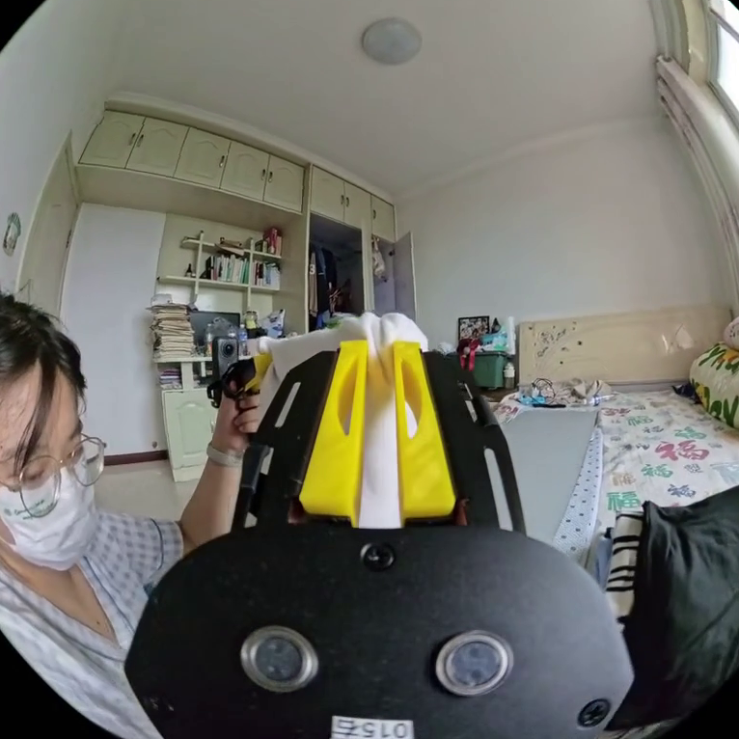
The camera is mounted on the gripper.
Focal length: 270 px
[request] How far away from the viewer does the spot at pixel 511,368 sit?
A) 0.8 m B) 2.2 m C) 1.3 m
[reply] B
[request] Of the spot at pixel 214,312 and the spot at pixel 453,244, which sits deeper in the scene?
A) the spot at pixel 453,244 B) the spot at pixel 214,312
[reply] A
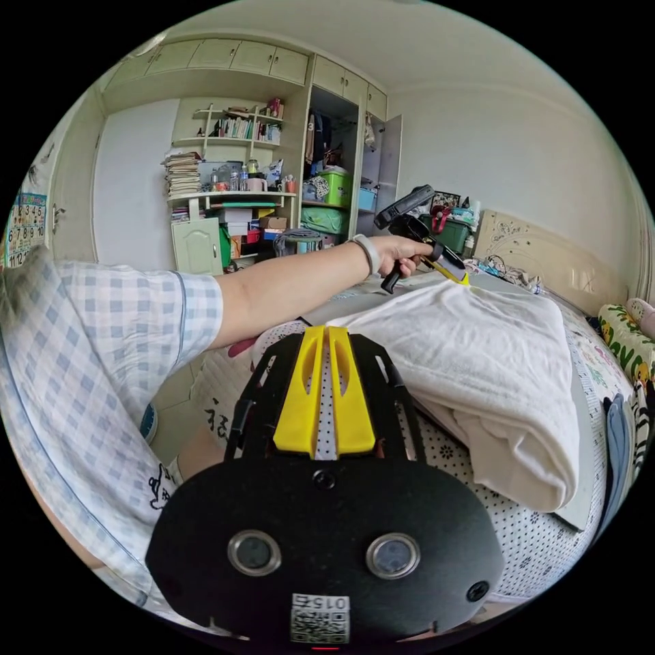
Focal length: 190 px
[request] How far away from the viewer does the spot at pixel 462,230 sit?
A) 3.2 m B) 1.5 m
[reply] B
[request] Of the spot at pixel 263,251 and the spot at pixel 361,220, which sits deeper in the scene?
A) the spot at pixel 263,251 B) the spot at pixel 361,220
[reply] B
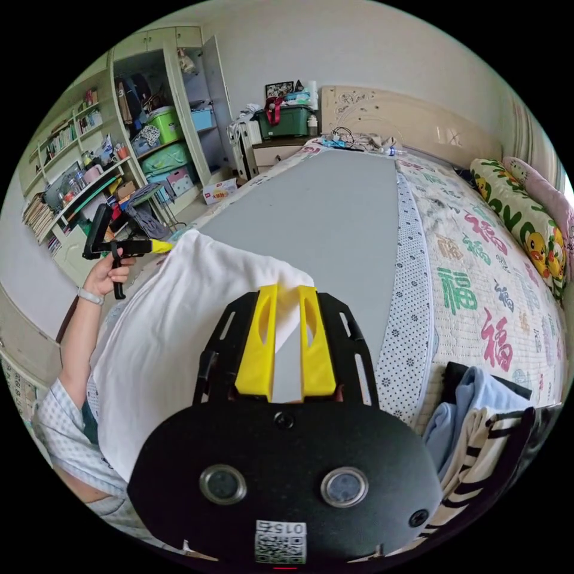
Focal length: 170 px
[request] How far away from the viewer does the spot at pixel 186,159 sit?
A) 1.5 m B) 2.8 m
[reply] A
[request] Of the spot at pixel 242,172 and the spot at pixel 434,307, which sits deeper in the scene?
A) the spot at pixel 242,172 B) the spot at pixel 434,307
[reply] A
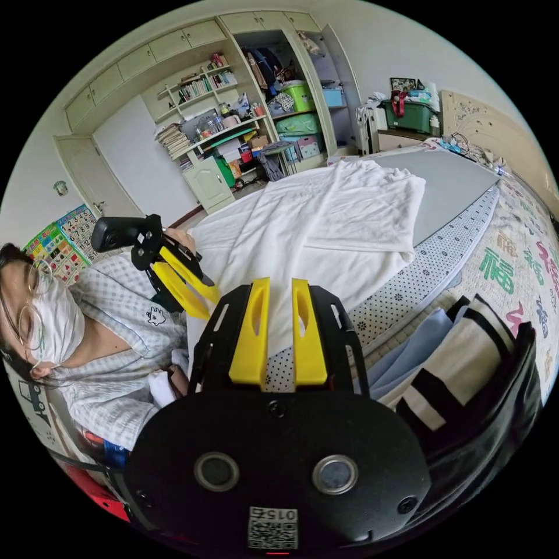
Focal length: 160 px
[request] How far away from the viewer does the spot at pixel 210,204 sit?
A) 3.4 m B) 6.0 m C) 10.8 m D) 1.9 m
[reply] D
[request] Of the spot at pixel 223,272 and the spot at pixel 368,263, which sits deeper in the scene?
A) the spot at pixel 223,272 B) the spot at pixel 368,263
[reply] A
